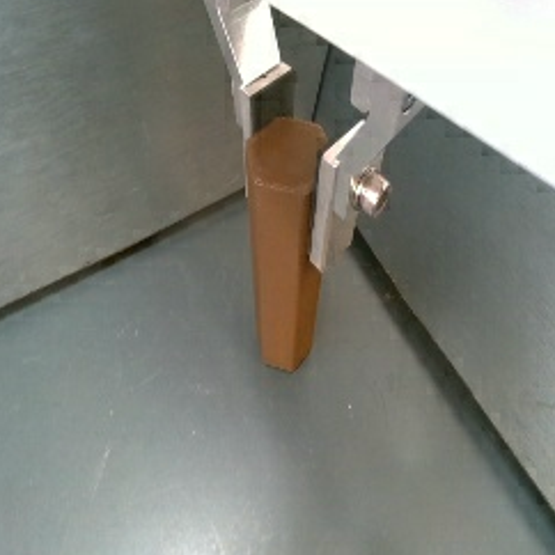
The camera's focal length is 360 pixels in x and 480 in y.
how far is the spot at (296, 124) from the spot at (352, 296) in real life
Report lengths in inches. Digits only.
Answer: 4.1
Find the distance between the spot at (352, 296) and the camera. Report lengths in inches. Digits only.
Answer: 8.8
Guess how far the spot at (26, 72) is from the lens. Report lengths in inches. Digits only.
Answer: 7.7
Checking: how far is the spot at (30, 407) from my camera right now in inches? Digits only.
Answer: 7.3
Determine whether the spot at (459, 150) is located at a distance greater than 10 inches from the camera. Write 1 for yes and 0 for no.
Answer: 0
From this vantage point, how far off is the spot at (455, 416) in inches? Digits only.
Answer: 7.5
If you stretched a string from the spot at (459, 150) straight to the spot at (180, 12), how long would it be in inches? Digits only.
Answer: 6.9
Tell me the distance between the camera and the spot at (296, 124). Report lengths in inches. Digits only.
Answer: 5.6
